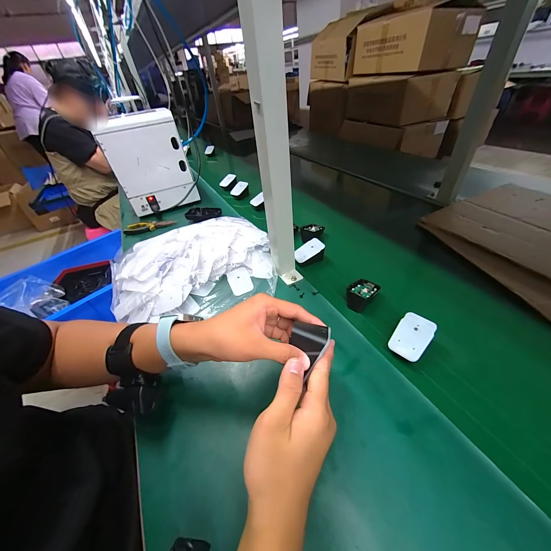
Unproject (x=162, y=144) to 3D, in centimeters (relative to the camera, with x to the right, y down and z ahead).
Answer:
(-33.6, -39.1, 70.8)

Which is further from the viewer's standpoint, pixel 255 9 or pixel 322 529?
pixel 255 9

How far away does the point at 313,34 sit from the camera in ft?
6.525

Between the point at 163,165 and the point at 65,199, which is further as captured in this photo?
the point at 65,199

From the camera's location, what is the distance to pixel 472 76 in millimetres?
1211

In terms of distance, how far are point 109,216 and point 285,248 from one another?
1.261 metres

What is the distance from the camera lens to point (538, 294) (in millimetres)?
410

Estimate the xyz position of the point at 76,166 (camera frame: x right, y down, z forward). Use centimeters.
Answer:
(-100.9, -55.2, 120.6)

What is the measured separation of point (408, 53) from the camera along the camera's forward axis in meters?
1.148

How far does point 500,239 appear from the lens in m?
0.519

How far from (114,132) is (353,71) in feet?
4.849

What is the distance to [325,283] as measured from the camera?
49.2cm

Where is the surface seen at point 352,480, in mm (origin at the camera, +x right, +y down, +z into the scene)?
(82, 219, 254)

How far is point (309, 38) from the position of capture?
81.53 inches

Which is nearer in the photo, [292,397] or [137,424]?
[292,397]

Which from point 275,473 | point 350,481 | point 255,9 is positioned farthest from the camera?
point 255,9

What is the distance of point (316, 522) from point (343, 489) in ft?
0.130

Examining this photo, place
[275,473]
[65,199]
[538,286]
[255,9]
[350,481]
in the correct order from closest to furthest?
[275,473] → [350,481] → [255,9] → [538,286] → [65,199]

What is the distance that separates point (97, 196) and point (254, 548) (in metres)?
1.585

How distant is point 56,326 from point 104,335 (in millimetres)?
70

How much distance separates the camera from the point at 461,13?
1048mm

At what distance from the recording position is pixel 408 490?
0.245 meters

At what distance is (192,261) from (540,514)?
562mm
